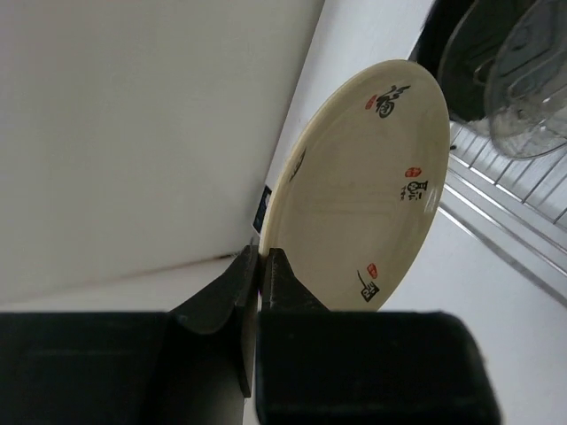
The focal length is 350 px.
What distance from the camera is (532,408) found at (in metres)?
0.364

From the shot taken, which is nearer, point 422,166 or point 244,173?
point 422,166

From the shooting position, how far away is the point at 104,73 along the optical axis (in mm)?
427

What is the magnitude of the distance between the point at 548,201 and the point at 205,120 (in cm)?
45.1

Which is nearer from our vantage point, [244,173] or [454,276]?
[454,276]

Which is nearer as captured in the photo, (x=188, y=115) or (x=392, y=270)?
(x=392, y=270)

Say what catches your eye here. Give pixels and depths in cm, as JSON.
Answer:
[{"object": "black plate", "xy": [461, 61], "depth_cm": 25.6}, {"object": "translucent plate", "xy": [535, 80], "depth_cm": 28.5}, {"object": "cream-yellow plate", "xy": [362, 195], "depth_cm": 18.7}]

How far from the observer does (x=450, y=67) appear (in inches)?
10.10

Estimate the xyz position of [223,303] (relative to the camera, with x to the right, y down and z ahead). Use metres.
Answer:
(-0.013, 0.022, 0.086)

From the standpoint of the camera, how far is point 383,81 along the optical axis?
0.493ft

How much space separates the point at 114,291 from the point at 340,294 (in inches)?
22.31

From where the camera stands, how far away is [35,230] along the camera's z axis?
50.8 cm

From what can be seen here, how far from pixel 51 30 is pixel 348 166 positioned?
0.387 metres

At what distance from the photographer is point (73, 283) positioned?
2.003 ft

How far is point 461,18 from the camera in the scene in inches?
9.16

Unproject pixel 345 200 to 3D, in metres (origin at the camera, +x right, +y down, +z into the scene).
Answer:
(0.035, -0.008, 0.179)

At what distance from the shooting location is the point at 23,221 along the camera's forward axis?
0.489 m

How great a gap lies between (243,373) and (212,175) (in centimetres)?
55.3
